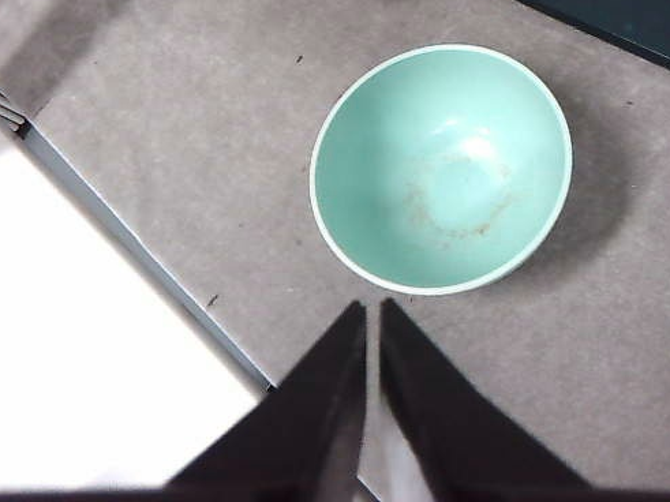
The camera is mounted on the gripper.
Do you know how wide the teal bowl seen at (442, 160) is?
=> 119 mm
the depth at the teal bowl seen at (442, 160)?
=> 332 mm
